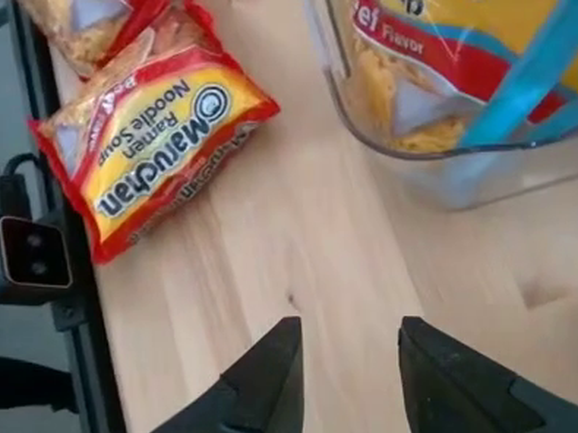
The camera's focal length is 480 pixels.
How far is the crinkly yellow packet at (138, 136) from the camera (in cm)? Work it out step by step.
Physical size ≈ 12.8 cm
Edge pixels: (69, 200), (227, 55)
Size in the image = √((227 − 69)² + (200 − 55)²) = 214 px
Distance = focal length × physical size ÷ size in the image = 480 × 12.8 ÷ 214 = 28.7 cm
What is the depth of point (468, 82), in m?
0.164
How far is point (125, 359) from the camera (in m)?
0.293
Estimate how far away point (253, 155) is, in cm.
28.6
